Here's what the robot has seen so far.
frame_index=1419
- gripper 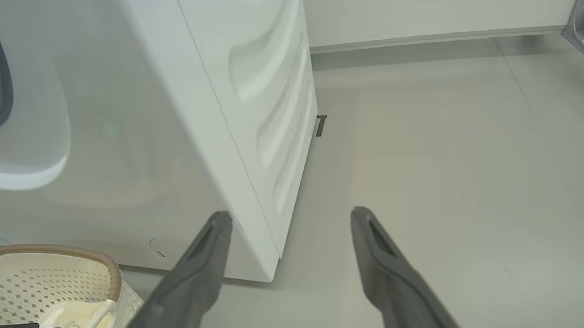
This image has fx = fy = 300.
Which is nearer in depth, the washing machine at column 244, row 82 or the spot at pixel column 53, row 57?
the spot at pixel column 53, row 57
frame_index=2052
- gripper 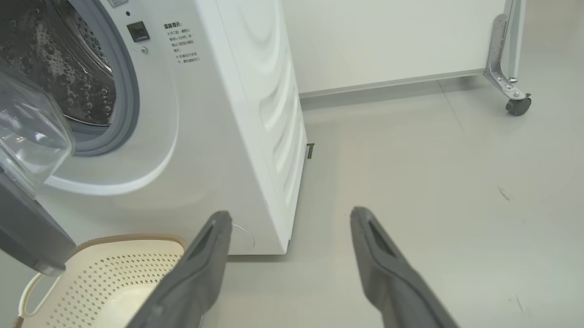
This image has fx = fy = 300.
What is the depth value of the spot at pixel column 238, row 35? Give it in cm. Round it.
around 43 cm
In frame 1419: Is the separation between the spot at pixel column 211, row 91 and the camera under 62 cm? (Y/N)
Y
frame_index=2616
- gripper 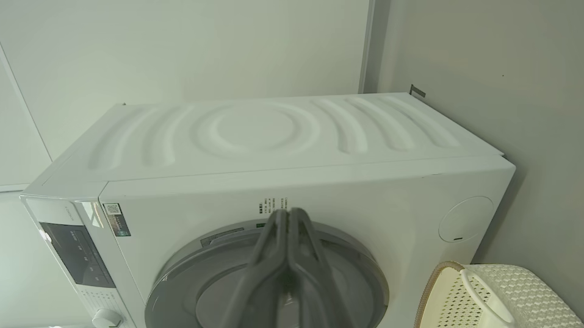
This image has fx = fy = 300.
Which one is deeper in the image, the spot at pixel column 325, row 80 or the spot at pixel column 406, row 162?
the spot at pixel column 325, row 80
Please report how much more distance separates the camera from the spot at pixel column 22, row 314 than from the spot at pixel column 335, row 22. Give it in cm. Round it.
around 24 cm
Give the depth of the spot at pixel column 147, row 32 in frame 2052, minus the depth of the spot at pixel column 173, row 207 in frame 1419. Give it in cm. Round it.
6 cm
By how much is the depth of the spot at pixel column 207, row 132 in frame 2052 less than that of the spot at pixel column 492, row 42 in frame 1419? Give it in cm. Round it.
40 cm
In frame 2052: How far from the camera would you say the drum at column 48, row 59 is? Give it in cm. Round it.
around 63 cm
